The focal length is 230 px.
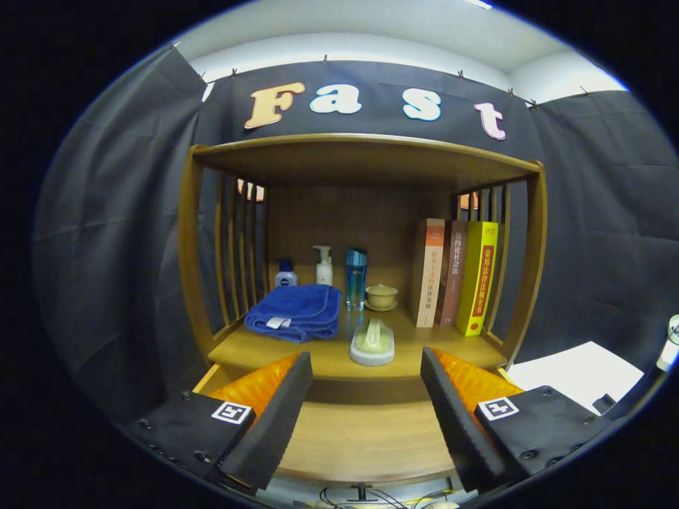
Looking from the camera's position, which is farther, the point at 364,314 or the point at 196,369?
the point at 196,369

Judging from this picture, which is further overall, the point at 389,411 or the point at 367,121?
the point at 367,121

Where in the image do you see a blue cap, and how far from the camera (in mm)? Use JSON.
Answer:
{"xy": [285, 265], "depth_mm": 620}

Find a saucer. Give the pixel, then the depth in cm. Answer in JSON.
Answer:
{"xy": [381, 307], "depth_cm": 57.4}

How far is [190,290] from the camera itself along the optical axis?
12.34 inches

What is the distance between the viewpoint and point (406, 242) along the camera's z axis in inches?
24.71

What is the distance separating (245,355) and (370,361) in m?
0.217

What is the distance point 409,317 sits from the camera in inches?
21.24

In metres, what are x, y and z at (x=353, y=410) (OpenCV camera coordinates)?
(0.017, 0.337, 0.342)

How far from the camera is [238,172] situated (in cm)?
41.5

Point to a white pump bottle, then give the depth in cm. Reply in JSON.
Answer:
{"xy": [324, 266], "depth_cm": 61.2}

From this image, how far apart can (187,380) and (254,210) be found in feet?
3.482

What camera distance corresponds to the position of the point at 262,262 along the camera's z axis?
2.054ft

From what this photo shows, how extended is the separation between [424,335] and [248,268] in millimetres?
441

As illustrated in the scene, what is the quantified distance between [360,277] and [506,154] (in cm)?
98.0

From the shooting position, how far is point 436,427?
26.9cm

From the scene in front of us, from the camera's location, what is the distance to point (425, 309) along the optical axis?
1.555 ft

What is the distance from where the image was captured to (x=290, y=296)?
0.488 m

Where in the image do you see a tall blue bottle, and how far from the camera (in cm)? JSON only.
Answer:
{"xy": [356, 277], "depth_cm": 59.1}

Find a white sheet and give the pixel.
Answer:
(580, 371)

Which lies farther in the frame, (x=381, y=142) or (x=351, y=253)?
(x=351, y=253)

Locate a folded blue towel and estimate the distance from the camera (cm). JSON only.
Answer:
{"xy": [296, 311], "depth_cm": 44.4}

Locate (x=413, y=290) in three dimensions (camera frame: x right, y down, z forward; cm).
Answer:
(19.3, 10.9, 57.8)
